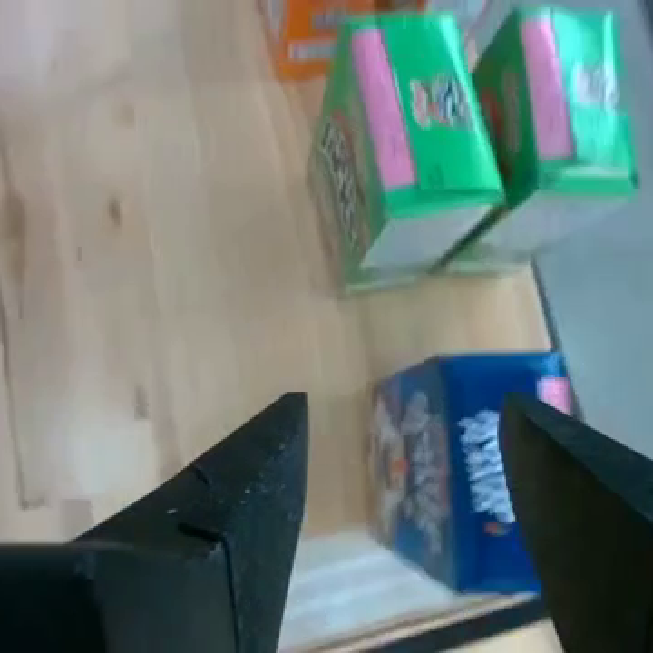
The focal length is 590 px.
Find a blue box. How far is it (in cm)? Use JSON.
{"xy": [458, 461], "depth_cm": 17.7}
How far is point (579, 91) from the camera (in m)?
0.207
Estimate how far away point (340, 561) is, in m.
0.278
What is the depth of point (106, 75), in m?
0.452
